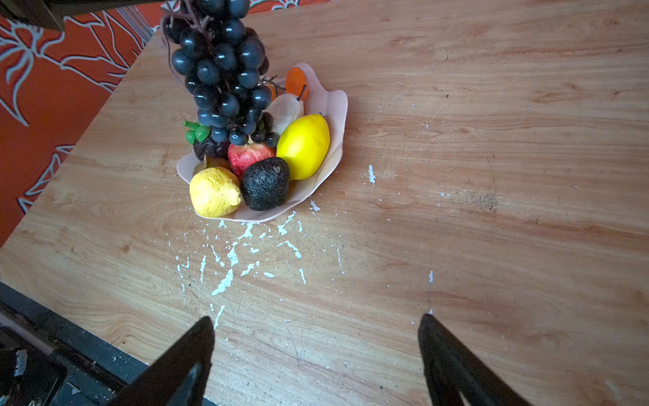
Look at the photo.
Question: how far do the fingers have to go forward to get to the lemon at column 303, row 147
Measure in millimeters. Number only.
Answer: 216

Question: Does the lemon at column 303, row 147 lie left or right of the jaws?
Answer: left

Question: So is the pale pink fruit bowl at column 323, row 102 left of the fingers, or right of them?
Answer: right

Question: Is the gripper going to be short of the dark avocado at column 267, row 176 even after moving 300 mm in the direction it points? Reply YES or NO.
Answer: NO

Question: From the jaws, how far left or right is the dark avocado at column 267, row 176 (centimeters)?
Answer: 5.1 to the left

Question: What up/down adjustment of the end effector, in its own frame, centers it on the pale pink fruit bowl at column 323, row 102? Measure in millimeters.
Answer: 52 up

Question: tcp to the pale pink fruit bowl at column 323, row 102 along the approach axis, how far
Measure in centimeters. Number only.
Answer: 29.5

